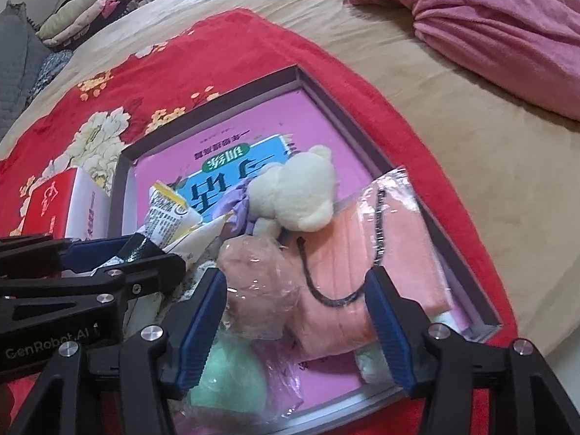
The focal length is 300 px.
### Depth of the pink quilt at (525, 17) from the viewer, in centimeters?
roughly 20.2 cm

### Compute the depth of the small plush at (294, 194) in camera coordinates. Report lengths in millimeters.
roughly 179 mm

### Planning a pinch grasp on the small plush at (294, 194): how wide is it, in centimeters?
roughly 5.7 cm

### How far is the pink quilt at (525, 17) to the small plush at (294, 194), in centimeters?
roughly 30.1 cm

